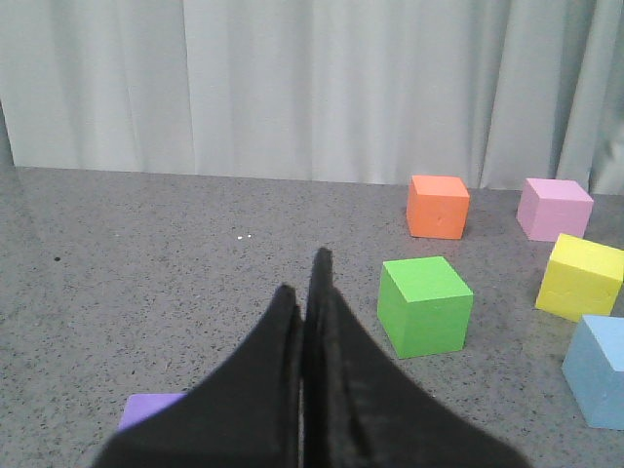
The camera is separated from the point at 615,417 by 355 millimetres.
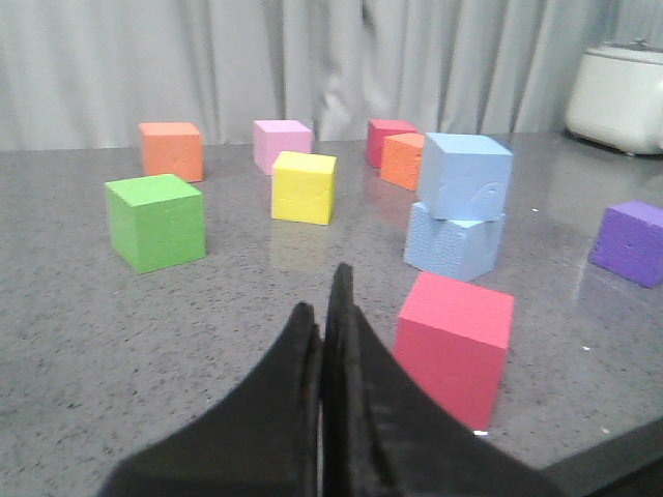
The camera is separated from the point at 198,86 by 749 millimetres.
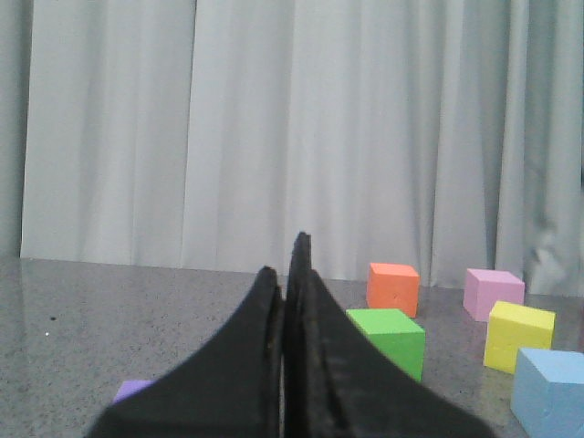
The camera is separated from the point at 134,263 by 807 millimetres.
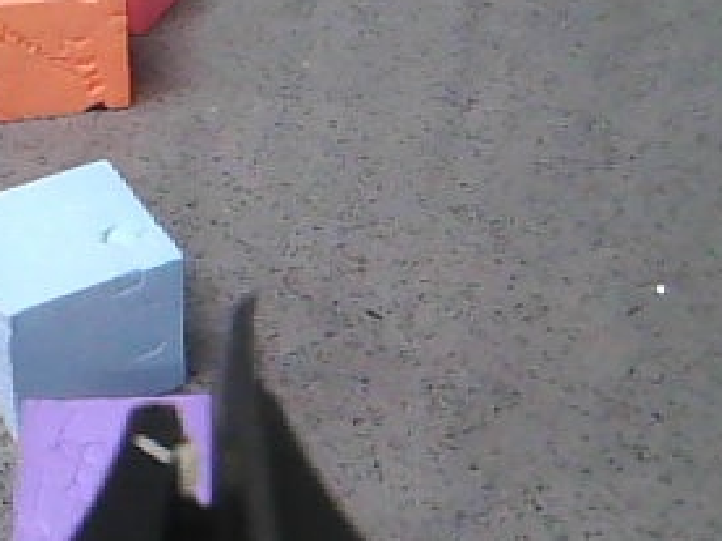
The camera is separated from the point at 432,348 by 468 millimetres.
